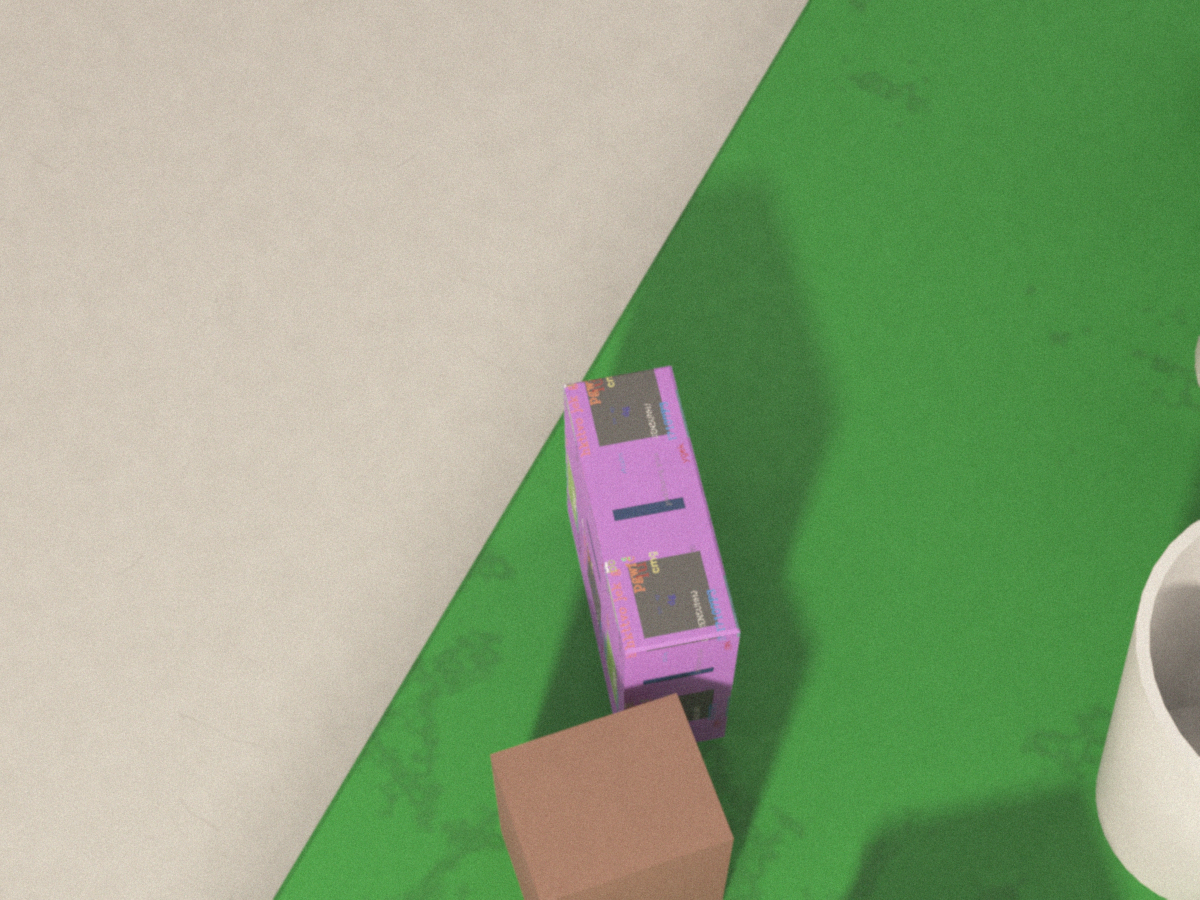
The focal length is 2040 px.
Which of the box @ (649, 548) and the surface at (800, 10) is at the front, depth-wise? box @ (649, 548)
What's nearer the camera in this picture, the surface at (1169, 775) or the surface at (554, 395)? surface at (1169, 775)
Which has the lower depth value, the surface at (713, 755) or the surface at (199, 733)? surface at (713, 755)
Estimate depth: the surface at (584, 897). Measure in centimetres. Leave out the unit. 48.6
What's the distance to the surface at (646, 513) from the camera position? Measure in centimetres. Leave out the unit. 51.1
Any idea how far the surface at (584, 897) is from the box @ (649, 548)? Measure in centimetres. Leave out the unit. 8.6
